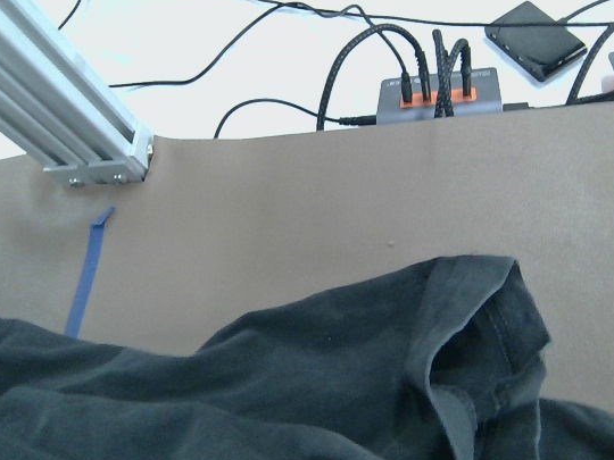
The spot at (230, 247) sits 30.9 centimeters from the camera.
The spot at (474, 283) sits 23.1 centimeters from the camera.
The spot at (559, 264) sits 25.4 centimeters from the camera.
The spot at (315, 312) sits 26.7 centimeters from the camera.
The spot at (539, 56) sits 42.1 centimeters from the camera.
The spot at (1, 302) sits 33.6 centimeters from the camera.
